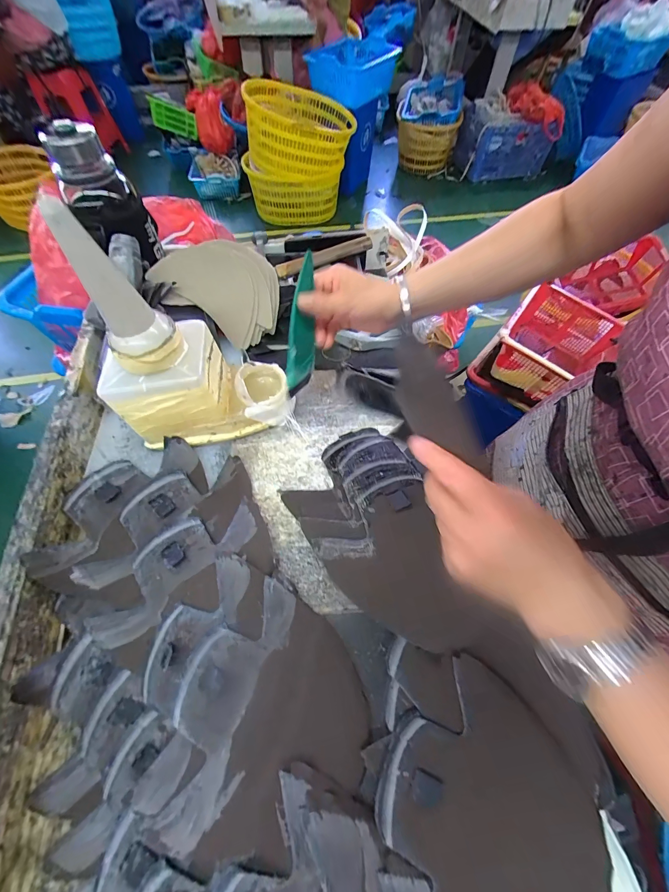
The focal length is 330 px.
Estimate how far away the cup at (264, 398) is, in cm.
44.7
